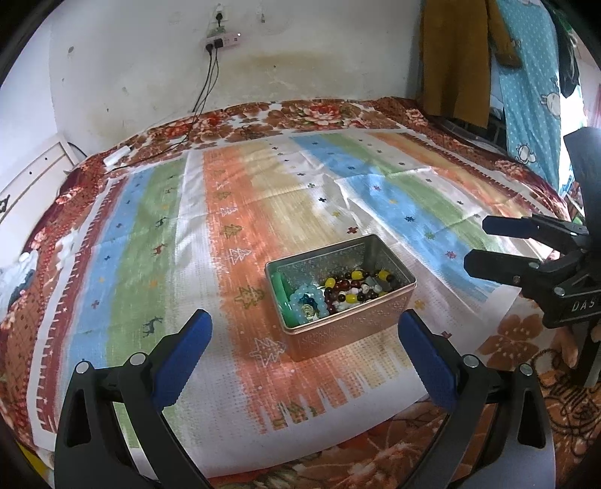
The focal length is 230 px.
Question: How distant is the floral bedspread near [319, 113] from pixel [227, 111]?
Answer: A straight line from pixel [227, 111] to the floral bedspread near [319, 113] would be 43.7 cm long.

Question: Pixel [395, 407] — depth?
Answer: Pixel [395, 407] sits 17.6 cm from the camera.

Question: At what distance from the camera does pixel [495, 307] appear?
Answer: The camera's distance to pixel [495, 307] comes out to 23.2 cm.

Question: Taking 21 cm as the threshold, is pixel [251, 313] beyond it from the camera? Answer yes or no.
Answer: Yes

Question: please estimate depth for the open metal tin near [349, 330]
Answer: The depth of the open metal tin near [349, 330] is 21.3 cm.

